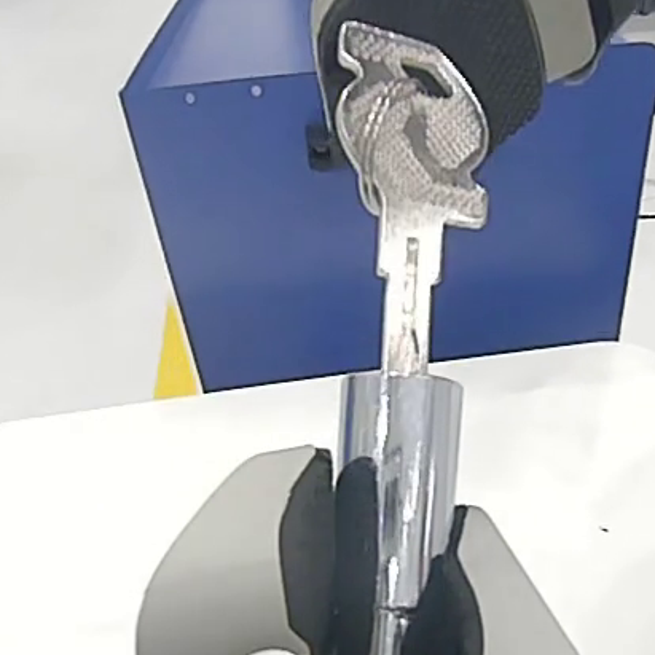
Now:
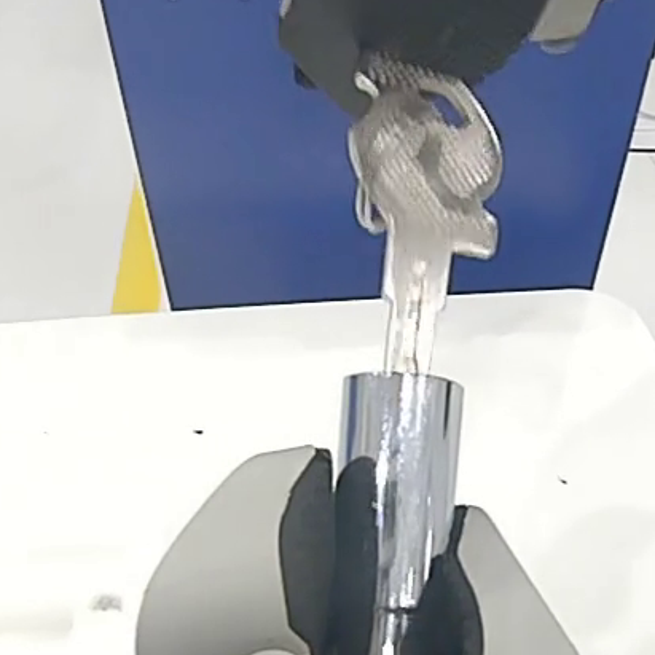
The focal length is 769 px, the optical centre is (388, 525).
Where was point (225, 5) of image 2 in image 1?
[240, 103]
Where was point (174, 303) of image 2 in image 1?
[207, 386]
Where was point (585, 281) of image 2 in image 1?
[610, 333]
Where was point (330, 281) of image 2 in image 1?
[355, 354]
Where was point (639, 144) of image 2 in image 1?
[652, 209]
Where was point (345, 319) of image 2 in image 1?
hidden
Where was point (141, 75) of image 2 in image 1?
[164, 174]
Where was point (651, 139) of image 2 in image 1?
out of view
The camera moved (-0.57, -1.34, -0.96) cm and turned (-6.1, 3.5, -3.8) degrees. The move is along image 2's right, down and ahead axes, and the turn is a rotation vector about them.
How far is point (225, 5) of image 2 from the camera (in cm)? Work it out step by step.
In image 1: (240, 103)
Lens distortion: too large to triangulate
Depth ≈ 52.9 cm
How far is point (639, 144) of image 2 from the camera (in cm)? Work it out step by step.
In image 1: (652, 209)
Lens distortion: too large to triangulate
Depth ≈ 220.2 cm
